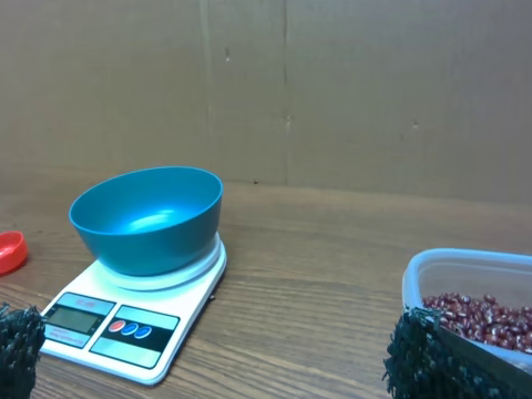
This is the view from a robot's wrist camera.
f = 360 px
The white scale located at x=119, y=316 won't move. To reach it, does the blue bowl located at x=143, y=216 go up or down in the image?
down
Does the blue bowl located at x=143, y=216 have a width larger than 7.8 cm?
yes
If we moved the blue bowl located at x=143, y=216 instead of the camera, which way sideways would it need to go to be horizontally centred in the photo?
right
